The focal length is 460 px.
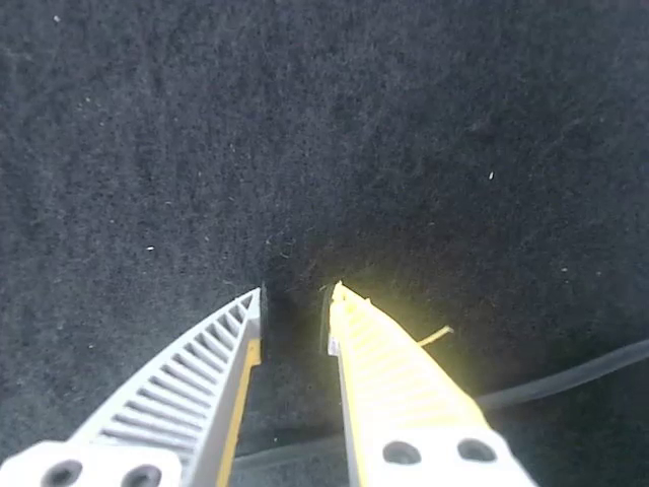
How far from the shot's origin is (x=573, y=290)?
0.396ft

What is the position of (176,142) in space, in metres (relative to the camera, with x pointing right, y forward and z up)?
(-0.035, 0.118, 0.024)

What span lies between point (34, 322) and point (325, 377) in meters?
0.079

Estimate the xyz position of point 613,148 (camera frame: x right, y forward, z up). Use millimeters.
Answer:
(76, 117, 22)

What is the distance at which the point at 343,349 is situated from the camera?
0.096 meters

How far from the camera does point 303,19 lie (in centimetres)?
11.4

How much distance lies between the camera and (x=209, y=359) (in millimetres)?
101

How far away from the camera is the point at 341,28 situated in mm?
115

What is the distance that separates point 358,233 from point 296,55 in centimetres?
4.8

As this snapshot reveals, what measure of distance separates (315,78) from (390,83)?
1.9 cm

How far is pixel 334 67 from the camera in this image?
0.116 m

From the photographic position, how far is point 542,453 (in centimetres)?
12.5

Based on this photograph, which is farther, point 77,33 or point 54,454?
point 77,33

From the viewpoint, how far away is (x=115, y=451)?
0.238 ft

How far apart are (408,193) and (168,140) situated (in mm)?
63

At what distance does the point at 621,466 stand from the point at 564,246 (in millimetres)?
64

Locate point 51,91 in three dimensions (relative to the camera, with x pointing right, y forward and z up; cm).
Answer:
(-6.6, 11.8, 3.7)

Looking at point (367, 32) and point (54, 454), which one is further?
point (367, 32)

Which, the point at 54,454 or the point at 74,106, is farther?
the point at 74,106

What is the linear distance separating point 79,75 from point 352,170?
73 mm

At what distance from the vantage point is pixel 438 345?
123mm
